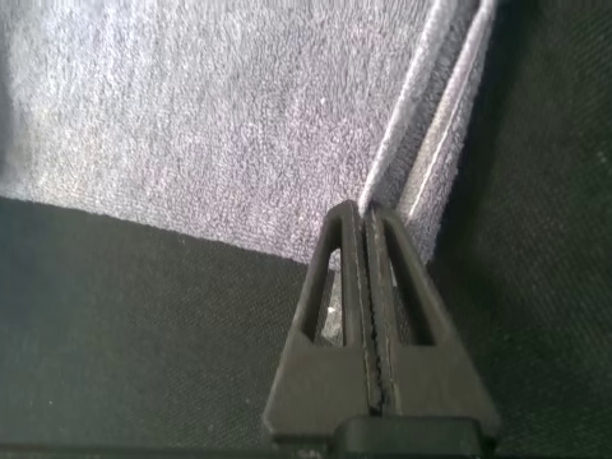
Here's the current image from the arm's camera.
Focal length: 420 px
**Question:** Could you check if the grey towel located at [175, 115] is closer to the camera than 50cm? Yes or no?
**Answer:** yes

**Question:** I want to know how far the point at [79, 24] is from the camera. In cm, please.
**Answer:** 22.8cm

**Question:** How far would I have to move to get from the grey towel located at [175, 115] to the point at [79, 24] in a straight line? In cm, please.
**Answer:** 9.5cm

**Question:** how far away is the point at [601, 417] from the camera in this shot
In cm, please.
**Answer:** 11.0cm

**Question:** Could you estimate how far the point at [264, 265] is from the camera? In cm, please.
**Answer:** 16.8cm

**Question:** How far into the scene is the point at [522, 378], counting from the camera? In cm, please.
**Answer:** 12.0cm

